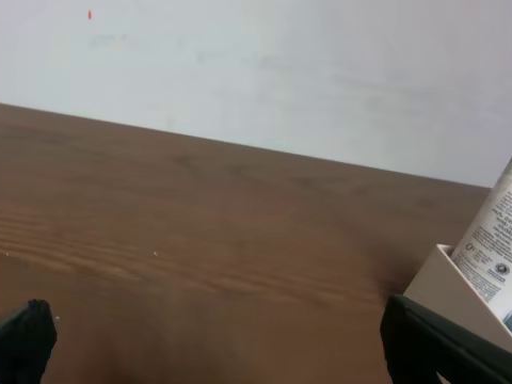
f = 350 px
- forward distance from fingertips along the gripper's pointing direction to the white tube near (x=499, y=256): 4.8 inches
- the white tube near (x=499, y=256) L/R of the jaws: right
